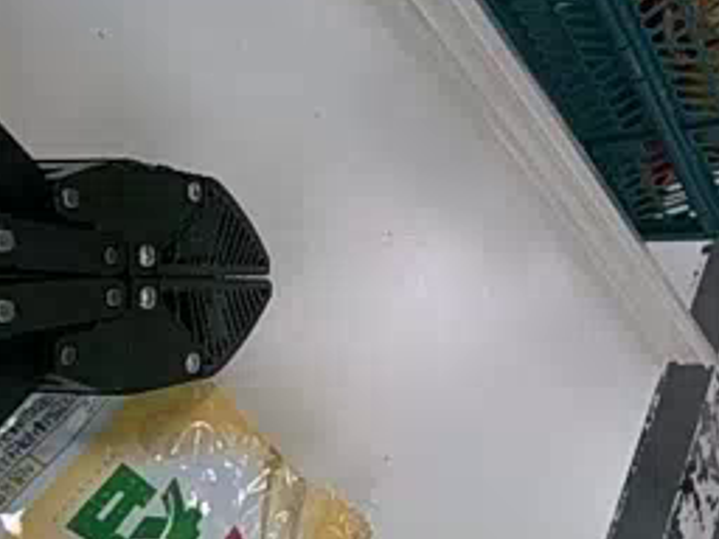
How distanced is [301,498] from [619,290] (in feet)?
0.84

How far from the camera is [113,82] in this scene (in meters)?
0.22

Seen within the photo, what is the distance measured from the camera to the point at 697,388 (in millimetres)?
2077

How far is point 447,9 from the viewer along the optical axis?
0.899ft

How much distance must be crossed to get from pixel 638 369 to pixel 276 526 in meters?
0.30

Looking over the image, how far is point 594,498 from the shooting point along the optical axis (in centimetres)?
39.2

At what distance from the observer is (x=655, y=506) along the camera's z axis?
190.0 centimetres

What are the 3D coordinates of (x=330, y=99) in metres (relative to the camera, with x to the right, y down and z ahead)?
(-0.012, -0.073, 0.269)

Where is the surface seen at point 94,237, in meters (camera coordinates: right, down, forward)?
(-0.067, -0.008, 0.170)

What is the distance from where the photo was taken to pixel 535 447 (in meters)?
0.35

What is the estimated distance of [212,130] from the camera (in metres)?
0.24

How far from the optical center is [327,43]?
268 mm

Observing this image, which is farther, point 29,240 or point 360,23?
point 360,23

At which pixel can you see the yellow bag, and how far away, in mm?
(178, 498), 227 mm

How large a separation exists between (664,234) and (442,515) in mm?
237

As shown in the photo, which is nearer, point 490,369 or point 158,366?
point 158,366

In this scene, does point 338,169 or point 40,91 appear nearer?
point 40,91

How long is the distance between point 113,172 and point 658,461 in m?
2.14
